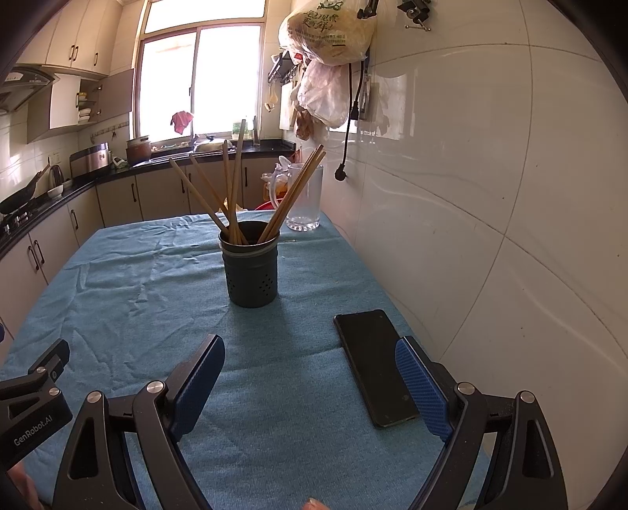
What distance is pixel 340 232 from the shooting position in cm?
84.9

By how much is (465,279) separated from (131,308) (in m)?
0.54

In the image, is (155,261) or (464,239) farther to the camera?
(155,261)

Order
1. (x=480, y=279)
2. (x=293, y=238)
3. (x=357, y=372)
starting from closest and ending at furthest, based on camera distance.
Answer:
(x=357, y=372) < (x=480, y=279) < (x=293, y=238)

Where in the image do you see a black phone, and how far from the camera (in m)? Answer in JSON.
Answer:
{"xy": [374, 365], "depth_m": 0.252}

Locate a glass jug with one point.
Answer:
(304, 200)

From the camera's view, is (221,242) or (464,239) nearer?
(221,242)

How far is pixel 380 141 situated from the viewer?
525 millimetres

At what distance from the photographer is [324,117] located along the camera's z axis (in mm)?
637

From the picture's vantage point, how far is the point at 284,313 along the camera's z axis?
329mm

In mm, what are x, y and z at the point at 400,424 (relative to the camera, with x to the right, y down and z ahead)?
(93, 155, 195)

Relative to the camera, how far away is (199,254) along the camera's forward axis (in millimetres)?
440

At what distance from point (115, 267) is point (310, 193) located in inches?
18.08

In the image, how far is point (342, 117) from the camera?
2.045 ft

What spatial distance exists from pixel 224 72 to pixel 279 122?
0.71 m

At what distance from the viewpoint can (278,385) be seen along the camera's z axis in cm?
23.3

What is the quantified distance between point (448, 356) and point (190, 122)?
2045mm

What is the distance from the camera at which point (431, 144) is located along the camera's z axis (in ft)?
1.19

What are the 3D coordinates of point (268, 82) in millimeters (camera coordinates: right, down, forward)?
(-329, -1529, 1484)

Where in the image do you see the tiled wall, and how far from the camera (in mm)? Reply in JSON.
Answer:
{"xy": [470, 215], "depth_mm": 311}
